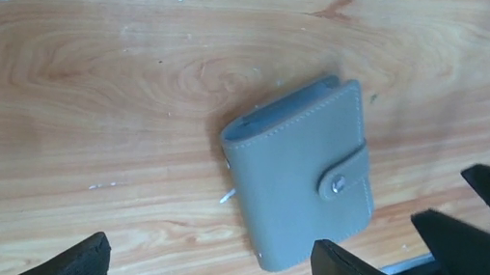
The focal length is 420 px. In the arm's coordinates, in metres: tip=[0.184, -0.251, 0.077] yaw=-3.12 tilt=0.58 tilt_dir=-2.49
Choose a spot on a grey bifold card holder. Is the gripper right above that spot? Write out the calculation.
Grey bifold card holder: pixel (293, 145)
Spot straight below the gripper: (144, 164)
Gap right in the image: about 0.070 m
Gap up in the image: about 0.005 m
Image right, in the arm's axes = (cos(yaw), sin(yaw)) = (cos(-3.12), sin(-3.12)) = (-1.000, -0.022)
Image up, in the arm's axes = (-sin(yaw), cos(yaw)) = (0.022, -1.000)
Move = gap right * image right + gap up * image up = 0.070 * (-1.000, -0.022) + 0.005 * (0.022, -1.000) = (-0.070, -0.007) m
New position = tip + move = (0.184, -0.251) + (-0.070, -0.007) = (0.114, -0.258) m
Distance to move = sqrt((-0.070)^2 + (-0.007)^2) = 0.070 m
Lined up (within 0.02 m)? 0.070 >= 0.02, so no
